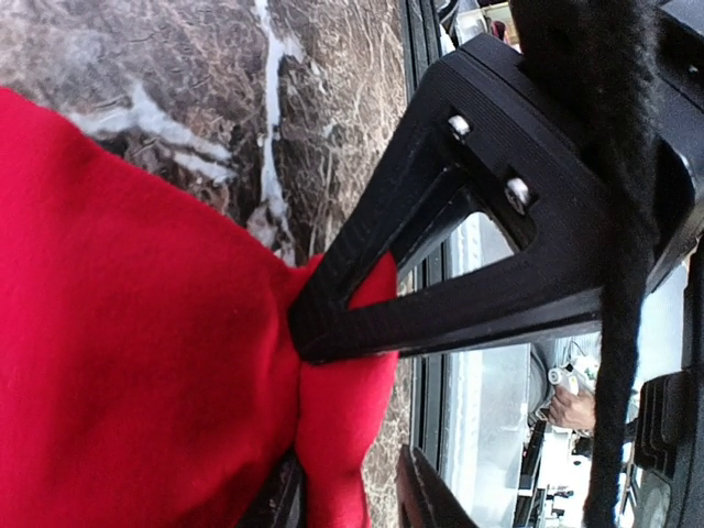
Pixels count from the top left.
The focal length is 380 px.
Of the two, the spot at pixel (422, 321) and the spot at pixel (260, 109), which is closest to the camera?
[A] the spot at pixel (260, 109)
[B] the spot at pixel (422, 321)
[B] the spot at pixel (422, 321)
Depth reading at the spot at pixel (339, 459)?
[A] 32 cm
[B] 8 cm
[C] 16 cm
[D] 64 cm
[B] 8 cm
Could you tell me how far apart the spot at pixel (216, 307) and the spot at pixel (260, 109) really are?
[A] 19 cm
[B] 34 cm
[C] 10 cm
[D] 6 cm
[D] 6 cm
